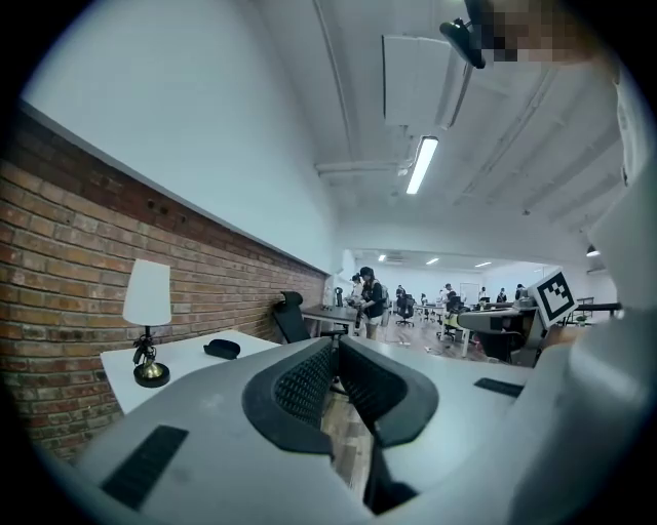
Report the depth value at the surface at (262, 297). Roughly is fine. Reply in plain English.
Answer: The depth of the surface at (262, 297) is 134 cm.
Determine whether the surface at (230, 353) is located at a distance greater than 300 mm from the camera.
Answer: yes
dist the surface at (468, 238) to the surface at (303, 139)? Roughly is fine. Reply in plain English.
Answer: The real-world distance between the surface at (468, 238) and the surface at (303, 139) is approximately 383 cm.
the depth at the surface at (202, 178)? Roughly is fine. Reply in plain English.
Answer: The surface at (202, 178) lies at roughly 58 cm from the camera.
